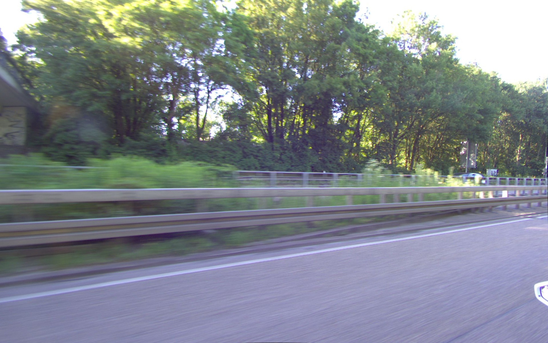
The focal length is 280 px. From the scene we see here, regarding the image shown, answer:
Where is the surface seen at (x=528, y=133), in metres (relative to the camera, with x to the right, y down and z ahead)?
(55.87, -8.40, 62.20)

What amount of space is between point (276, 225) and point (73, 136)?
19.1 m

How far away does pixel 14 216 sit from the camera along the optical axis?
4.56m

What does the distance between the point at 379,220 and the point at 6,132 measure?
2670 cm

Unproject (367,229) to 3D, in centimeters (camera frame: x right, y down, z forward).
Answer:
(233, 137, 719)

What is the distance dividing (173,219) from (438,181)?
1081 centimetres

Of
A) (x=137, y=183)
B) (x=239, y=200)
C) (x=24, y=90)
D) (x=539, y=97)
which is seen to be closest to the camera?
(x=137, y=183)

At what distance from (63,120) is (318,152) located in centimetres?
2152

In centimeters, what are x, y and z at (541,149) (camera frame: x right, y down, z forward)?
(6047, -525, 6414)

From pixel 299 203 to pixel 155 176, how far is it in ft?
12.2

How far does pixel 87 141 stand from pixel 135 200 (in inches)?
758

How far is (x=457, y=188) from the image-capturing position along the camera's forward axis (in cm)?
1013

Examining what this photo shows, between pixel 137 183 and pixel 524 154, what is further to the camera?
pixel 524 154

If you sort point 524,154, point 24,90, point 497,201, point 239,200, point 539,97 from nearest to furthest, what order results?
point 239,200, point 497,201, point 24,90, point 539,97, point 524,154

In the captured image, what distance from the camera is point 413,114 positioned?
31.8 m

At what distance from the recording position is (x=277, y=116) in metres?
33.7

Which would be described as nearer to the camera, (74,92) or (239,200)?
(239,200)

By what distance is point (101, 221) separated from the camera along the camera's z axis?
14.2 ft

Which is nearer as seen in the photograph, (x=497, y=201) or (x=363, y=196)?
(x=363, y=196)

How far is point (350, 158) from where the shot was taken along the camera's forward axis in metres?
32.1

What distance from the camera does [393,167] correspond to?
3605 centimetres

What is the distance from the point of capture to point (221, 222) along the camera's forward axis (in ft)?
17.4

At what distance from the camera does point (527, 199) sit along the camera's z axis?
503 inches
